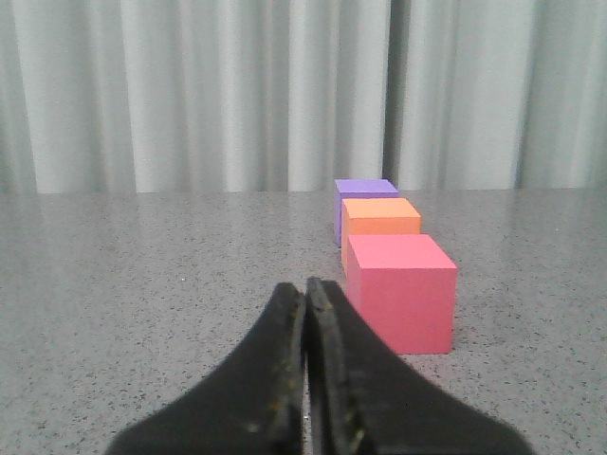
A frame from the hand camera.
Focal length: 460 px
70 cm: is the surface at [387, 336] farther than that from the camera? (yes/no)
no
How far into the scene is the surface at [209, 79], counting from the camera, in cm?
The surface at [209, 79] sits about 69.4 cm away.
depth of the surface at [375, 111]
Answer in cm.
Around 69.7 cm.
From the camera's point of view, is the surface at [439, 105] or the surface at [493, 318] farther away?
It's the surface at [439, 105].
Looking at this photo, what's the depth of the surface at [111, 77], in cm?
Around 69.3 cm.
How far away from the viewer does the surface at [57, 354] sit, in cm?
About 30.3 cm.
